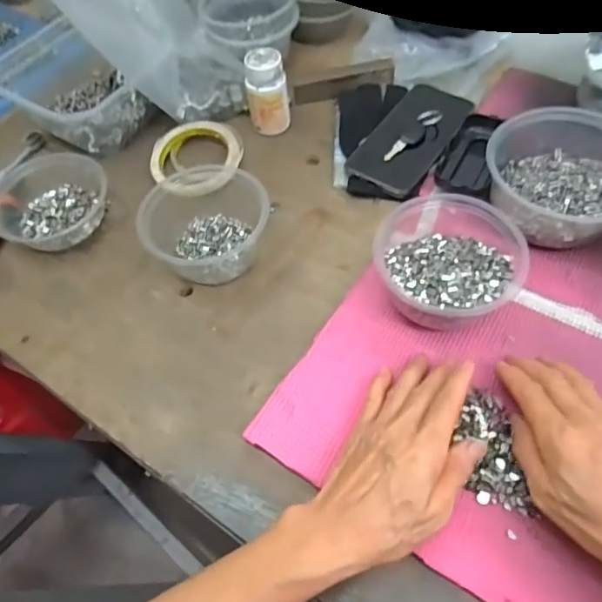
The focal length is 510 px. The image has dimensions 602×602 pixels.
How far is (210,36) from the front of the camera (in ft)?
1.984

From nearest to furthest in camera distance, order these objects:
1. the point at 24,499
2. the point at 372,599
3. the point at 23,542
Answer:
the point at 372,599 < the point at 24,499 < the point at 23,542

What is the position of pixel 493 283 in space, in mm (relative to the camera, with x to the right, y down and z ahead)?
(146, -14, 387)

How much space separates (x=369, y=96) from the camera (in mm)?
595

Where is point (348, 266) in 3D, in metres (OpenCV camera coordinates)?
(0.045, -0.033, 0.487)

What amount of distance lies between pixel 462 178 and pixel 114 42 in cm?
37.2

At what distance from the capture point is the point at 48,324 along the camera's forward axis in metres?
0.465

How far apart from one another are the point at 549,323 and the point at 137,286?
367 mm

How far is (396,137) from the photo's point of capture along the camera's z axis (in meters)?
0.538

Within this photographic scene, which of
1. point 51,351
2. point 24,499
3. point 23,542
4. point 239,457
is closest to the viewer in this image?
point 239,457

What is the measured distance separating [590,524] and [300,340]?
0.812 ft

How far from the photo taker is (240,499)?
0.376 m

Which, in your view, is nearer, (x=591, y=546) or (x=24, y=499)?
(x=591, y=546)

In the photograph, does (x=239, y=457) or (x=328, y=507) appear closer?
(x=328, y=507)

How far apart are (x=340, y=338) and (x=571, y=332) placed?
18.9 centimetres

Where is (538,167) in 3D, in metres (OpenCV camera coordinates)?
(0.224, -0.126, 0.483)

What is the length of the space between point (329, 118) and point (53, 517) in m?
0.949

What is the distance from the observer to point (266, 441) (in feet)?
1.259

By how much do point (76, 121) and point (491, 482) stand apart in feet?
1.649

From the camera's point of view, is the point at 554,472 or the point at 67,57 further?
the point at 67,57

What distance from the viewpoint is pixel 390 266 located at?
41.6 cm

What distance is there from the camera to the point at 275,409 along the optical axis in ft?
1.299

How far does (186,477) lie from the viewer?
0.386m
